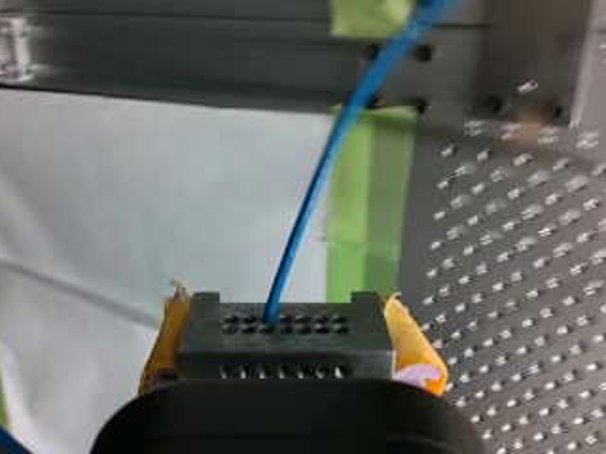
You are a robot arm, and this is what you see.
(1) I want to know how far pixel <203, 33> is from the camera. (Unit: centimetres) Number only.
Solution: 39.1
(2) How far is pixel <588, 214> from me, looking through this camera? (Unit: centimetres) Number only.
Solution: 32.9
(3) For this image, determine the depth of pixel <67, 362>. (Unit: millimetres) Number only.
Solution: 556
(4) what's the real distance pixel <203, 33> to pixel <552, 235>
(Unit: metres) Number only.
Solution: 0.258
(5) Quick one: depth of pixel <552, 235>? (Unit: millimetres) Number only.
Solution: 339
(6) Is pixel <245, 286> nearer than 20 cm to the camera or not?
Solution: no
